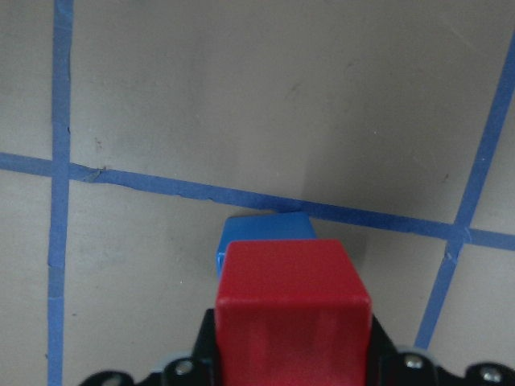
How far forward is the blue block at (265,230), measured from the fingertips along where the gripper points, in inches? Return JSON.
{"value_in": 1.6}

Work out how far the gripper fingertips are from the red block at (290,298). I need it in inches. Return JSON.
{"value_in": 1.7}

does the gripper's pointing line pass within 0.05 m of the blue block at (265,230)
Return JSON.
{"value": true}

